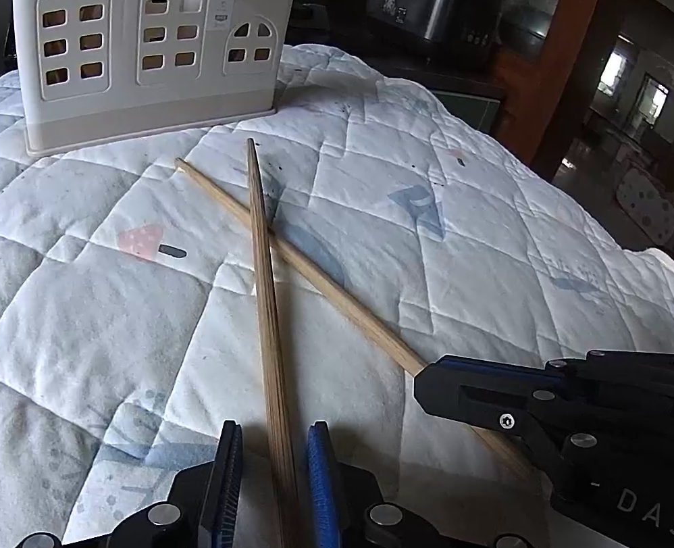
Is the spot at pixel x=348, y=126 farther from the camera than the spot at pixel x=61, y=57, or is it the other way around?
The spot at pixel x=348, y=126
What's the camera depth reading for the spot at pixel x=368, y=198? I need it in centimeters.
25.2 centimetres
For this image, determine the depth of the spot at pixel x=271, y=17. I need it in centimeters.
26.0 centimetres
is the camera less than 9 centimetres away from the spot at pixel x=157, y=176
No
